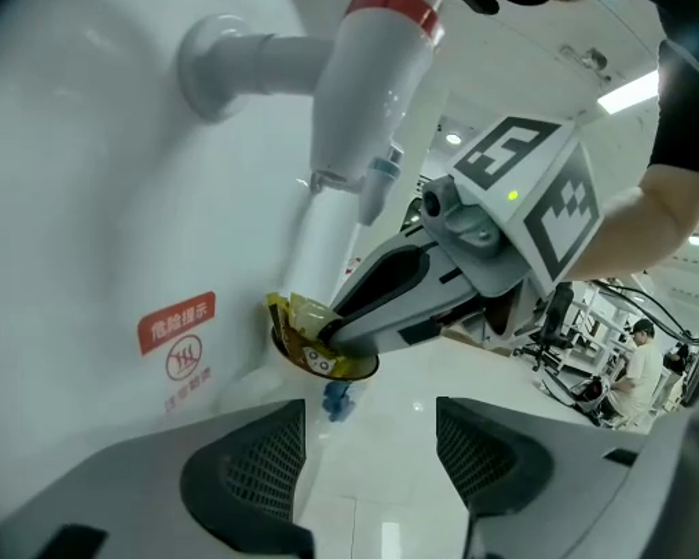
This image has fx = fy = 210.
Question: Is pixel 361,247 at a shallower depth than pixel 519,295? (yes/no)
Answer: No

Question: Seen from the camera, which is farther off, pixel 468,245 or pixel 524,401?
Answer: Pixel 524,401

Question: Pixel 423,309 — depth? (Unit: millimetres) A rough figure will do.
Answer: Approx. 117 mm

